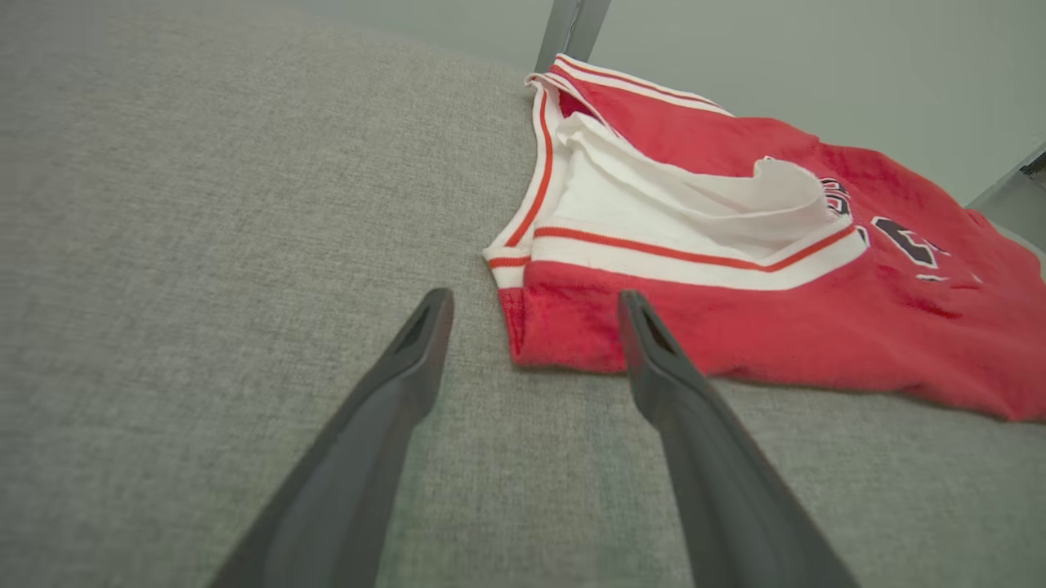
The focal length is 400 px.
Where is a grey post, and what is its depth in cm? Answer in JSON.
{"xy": [572, 29], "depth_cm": 55.6}
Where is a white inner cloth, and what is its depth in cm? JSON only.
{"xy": [654, 205], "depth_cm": 17.0}
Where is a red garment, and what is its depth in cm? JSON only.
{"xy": [735, 334], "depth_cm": 13.8}
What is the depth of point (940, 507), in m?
0.129
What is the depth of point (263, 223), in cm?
13.1
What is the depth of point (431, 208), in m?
0.155
